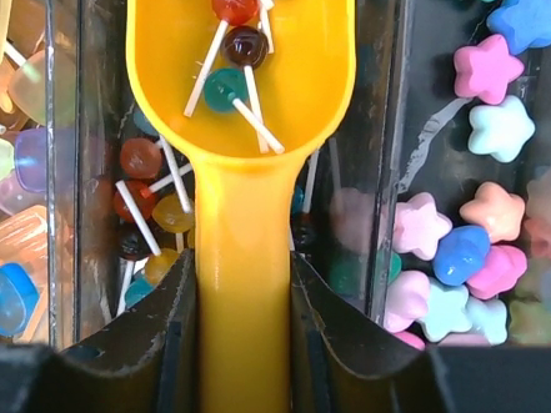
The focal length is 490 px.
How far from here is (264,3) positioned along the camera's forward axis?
0.148 m

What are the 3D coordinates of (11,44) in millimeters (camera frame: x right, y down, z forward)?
(-82, -51, 147)

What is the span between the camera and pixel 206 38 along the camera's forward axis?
0.148 m

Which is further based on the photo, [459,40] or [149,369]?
[459,40]

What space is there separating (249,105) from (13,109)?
2.96 inches

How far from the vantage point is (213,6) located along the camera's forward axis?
0.148 metres

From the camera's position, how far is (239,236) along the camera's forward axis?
0.114 metres

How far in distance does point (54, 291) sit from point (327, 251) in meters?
0.090

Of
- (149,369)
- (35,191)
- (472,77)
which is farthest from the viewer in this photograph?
(472,77)

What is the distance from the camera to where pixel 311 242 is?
17.6 cm

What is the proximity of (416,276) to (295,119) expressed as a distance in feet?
0.270

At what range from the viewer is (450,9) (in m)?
0.180

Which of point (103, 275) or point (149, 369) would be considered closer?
point (149, 369)

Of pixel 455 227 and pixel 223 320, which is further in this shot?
pixel 455 227

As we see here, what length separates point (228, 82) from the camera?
14.3cm

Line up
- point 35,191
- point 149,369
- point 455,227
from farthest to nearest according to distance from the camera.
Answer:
point 455,227
point 35,191
point 149,369

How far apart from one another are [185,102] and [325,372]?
0.304 ft

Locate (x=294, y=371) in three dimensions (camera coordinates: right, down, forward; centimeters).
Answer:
(0.4, 3.8, 11.3)

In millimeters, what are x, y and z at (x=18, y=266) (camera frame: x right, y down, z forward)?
(-83, 19, 153)

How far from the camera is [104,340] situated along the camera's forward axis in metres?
0.081

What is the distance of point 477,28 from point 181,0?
110 millimetres

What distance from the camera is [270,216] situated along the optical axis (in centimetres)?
11.5

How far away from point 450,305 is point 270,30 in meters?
0.118
